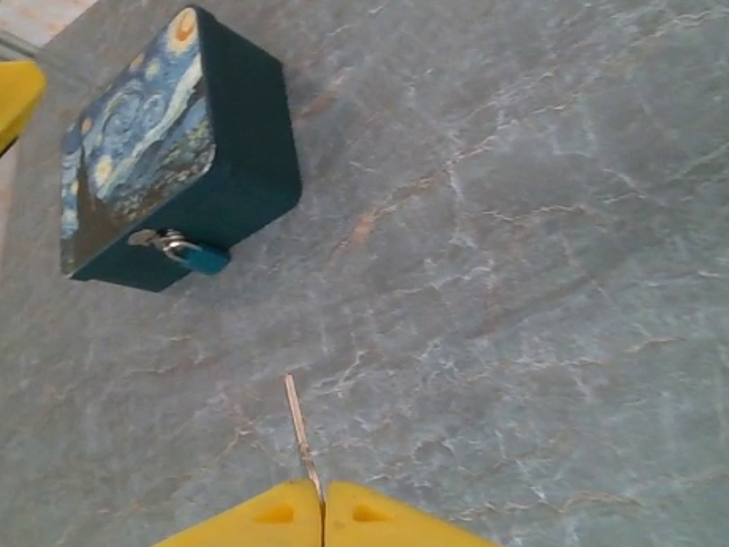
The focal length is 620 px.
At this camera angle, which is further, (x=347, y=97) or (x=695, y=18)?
(x=347, y=97)

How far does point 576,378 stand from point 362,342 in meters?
0.117

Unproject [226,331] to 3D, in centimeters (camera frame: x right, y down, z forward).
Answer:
(-9.3, 3.9, 41.3)

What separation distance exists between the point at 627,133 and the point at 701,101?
1.15 inches

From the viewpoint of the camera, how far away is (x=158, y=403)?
44.5 centimetres

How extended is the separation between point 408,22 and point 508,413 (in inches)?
9.07

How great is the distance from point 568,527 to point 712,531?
2.03 inches

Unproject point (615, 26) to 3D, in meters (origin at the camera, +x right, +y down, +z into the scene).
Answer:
(0.113, -0.112, 0.287)

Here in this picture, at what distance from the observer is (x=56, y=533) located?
1.640 feet

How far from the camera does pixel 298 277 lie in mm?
382

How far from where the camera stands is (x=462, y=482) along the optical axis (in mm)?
286

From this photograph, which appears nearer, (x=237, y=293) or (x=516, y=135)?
(x=516, y=135)

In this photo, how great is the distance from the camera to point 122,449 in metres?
0.462

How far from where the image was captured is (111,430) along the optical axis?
1.565 feet

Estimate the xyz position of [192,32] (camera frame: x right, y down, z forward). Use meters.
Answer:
(-0.106, -0.148, 0.374)

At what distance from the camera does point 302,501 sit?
0.083m

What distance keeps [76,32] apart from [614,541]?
2.379 feet

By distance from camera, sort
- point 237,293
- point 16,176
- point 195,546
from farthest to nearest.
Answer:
point 16,176
point 237,293
point 195,546

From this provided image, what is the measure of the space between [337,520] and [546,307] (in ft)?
0.721

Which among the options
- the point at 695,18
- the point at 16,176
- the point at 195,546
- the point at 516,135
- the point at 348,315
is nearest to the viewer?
the point at 195,546

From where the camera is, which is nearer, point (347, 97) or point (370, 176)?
point (370, 176)

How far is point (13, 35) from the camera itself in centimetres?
76.7

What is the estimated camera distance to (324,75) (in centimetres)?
40.4
